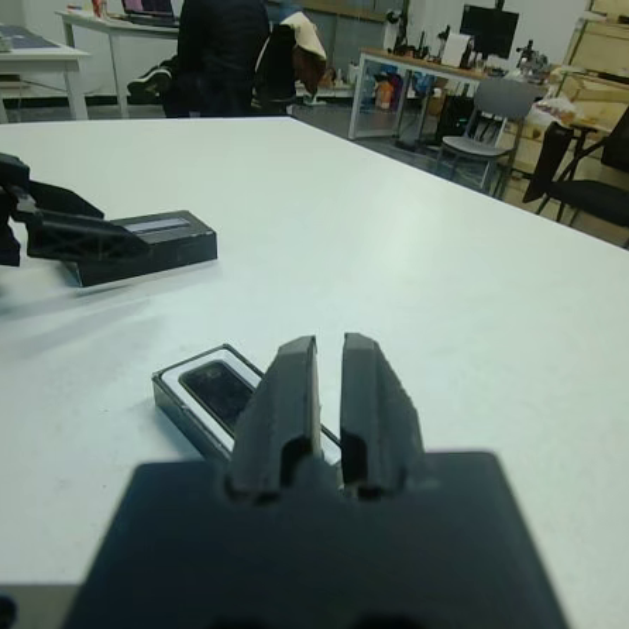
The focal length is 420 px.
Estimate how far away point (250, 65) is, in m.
2.007
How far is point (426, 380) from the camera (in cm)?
28.1
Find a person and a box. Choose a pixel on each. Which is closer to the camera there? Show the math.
Person: at (220, 57), depth ≈ 193.1 cm
Box: at (176, 397), depth ≈ 21.0 cm
Comparison: 21.0 < 193.1
Closer to the camera: box
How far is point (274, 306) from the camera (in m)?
0.323
